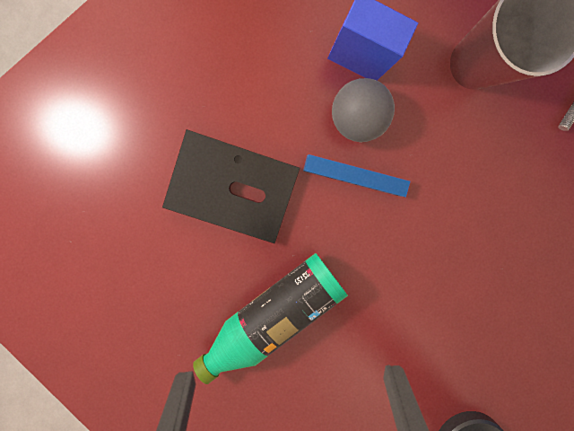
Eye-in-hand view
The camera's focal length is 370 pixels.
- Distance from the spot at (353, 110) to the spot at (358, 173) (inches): 3
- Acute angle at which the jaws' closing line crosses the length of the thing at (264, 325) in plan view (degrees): 36
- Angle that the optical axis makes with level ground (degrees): 84
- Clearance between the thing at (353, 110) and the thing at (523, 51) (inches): 3
